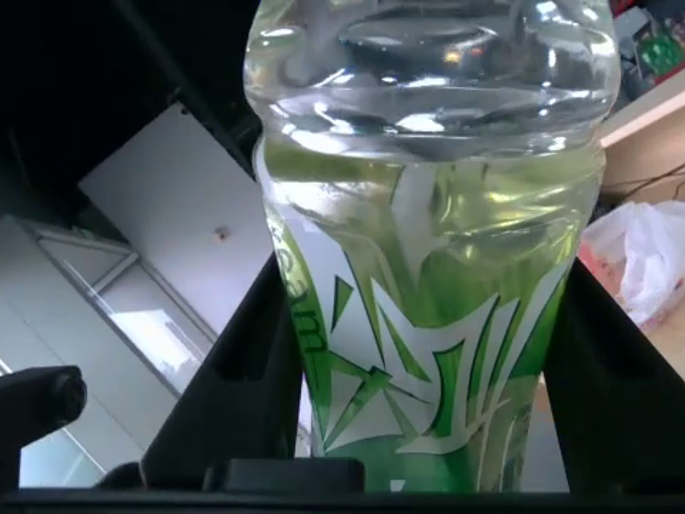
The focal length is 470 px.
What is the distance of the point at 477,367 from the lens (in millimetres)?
84

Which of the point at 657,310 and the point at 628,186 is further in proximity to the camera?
the point at 628,186

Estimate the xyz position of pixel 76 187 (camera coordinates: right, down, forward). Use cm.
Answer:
(-207.7, -54.5, 386.2)

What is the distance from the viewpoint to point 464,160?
2.92 inches

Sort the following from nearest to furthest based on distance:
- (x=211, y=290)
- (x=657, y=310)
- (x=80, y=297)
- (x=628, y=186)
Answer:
(x=657, y=310) → (x=628, y=186) → (x=80, y=297) → (x=211, y=290)

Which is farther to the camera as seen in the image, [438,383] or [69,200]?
[69,200]

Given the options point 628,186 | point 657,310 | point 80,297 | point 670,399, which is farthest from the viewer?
point 80,297

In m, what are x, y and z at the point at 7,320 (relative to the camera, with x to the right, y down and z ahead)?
(-1.889, 0.362, 2.824)

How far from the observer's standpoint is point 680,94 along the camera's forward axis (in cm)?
61.3

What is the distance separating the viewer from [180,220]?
381.9 cm

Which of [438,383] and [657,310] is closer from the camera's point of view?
[438,383]

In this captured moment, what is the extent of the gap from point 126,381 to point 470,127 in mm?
2963

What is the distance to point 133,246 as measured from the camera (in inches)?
153.26

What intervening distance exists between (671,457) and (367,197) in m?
0.059

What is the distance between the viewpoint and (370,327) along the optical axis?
0.275ft

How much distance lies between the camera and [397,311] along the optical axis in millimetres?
81

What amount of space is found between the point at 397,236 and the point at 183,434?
45 mm

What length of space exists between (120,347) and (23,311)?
0.611 m

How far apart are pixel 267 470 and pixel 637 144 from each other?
1.050m

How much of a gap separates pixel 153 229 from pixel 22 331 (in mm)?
1246

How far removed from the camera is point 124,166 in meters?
3.844

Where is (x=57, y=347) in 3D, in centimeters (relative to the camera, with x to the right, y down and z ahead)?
(-162.0, 52.1, 282.4)

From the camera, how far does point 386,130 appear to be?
75 mm
